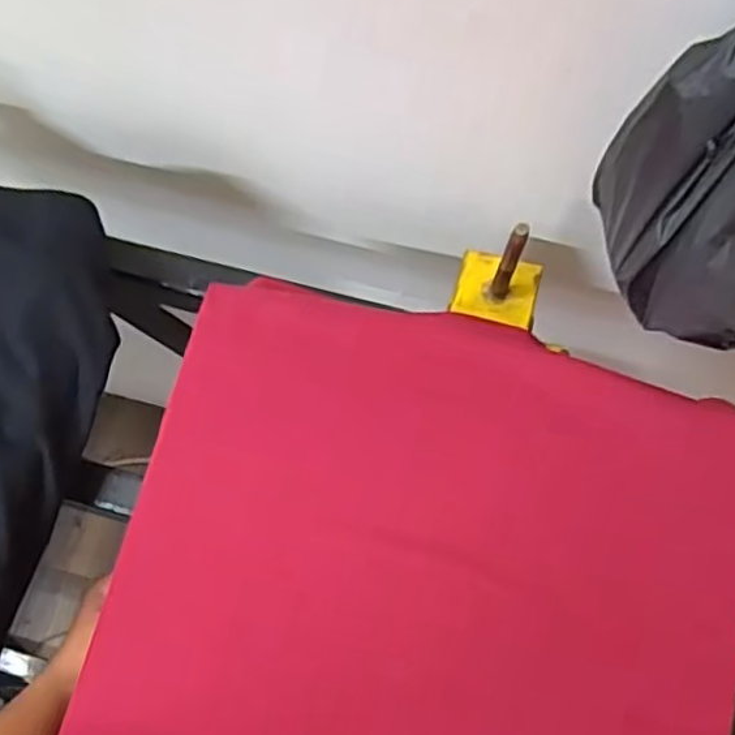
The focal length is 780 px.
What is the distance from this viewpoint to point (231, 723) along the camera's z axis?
1.554 feet

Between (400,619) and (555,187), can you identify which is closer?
(400,619)

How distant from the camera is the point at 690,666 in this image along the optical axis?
495 mm

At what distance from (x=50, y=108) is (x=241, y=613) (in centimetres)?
48.3

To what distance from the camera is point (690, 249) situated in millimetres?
482

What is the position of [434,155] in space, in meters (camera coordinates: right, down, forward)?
(0.061, -0.190, 0.812)

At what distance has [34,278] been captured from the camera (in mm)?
535

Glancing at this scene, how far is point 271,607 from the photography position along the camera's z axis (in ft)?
1.695

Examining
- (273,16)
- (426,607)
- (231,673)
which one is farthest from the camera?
(273,16)

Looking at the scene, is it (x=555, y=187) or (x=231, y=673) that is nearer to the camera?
(x=231, y=673)

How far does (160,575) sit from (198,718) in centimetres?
9.8

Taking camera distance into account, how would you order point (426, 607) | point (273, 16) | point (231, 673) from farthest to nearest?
point (273, 16) > point (426, 607) > point (231, 673)

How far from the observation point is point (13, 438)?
20.30 inches

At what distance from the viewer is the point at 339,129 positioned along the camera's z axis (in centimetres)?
79.6

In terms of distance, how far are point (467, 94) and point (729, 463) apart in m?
0.423

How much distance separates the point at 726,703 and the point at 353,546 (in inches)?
10.28

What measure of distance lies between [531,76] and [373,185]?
164 millimetres

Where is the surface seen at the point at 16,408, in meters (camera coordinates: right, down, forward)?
(-0.241, 0.030, 0.522)

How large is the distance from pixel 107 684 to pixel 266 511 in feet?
0.529

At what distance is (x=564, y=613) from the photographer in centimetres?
53.3

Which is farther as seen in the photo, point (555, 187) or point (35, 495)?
point (555, 187)

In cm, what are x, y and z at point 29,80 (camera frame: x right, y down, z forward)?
(-28.8, -23.4, 70.2)

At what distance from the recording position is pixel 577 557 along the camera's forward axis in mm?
550
